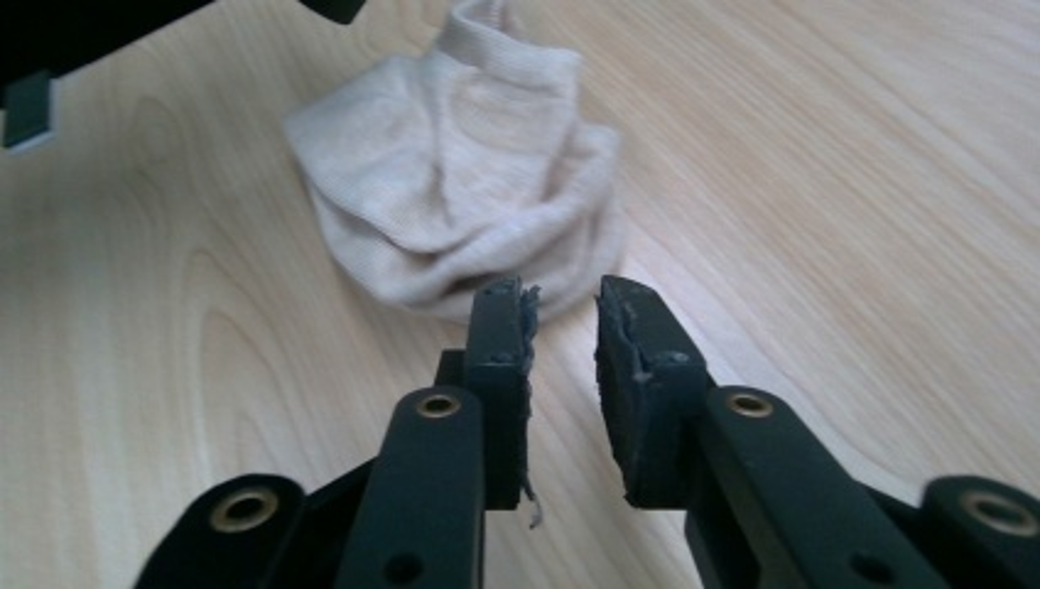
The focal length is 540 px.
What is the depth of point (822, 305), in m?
0.14
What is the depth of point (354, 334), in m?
0.15
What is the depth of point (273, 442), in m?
0.14
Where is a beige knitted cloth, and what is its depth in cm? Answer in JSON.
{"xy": [457, 163], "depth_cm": 13.6}
